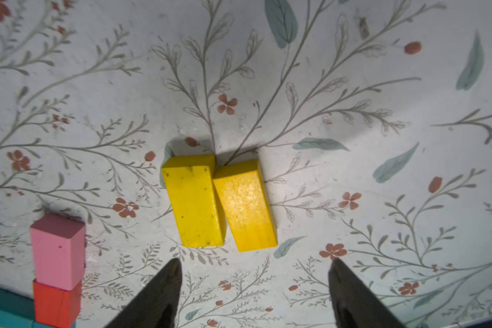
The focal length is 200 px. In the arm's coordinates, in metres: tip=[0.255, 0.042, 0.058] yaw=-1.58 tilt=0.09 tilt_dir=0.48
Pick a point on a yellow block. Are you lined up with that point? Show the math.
Yellow block: pixel (239, 182)
Spot straight below the gripper: (261, 211)
Offset right in the picture ≈ -0.013 m
Offset up in the picture ≈ 0.021 m
Picture right, in the arm's axes = (cos(yaw), sin(yaw)) = (cos(-1.58), sin(-1.58)) = (-0.009, -1.000)
Picture up, in the arm's axes = (-sin(yaw), cos(yaw)) = (1.000, -0.009)
Move = offset right · picture right + offset up · picture up = -0.013 · (-0.009, -1.000) + 0.021 · (1.000, -0.009) = (0.021, 0.013) m
New position = tip + move = (0.255, 0.042) + (0.021, 0.013) = (0.276, 0.055) m
Distance to move = √(0.021² + 0.013²) = 0.025 m
Lined up (within 0.02 m)? 0.025 ≥ 0.02, so no
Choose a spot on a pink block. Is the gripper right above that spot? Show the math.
Pink block: pixel (58, 235)
Spot straight below the gripper: (261, 211)
Offset right in the picture ≈ -0.147 m
Offset up in the picture ≈ -0.025 m
Picture right, in the arm's axes = (cos(yaw), sin(yaw)) = (cos(-1.58), sin(-1.58)) = (-0.009, -1.000)
Picture up, in the arm's axes = (-sin(yaw), cos(yaw)) = (1.000, -0.009)
Move = offset right · picture right + offset up · picture up = -0.147 · (-0.009, -1.000) + (-0.025) · (1.000, -0.009) = (-0.024, 0.147) m
New position = tip + move = (0.255, 0.042) + (-0.024, 0.147) = (0.231, 0.189) m
Distance to move = √((-0.024)² + 0.147²) = 0.149 m
Lined up (within 0.02 m)? 0.149 ≥ 0.02, so no
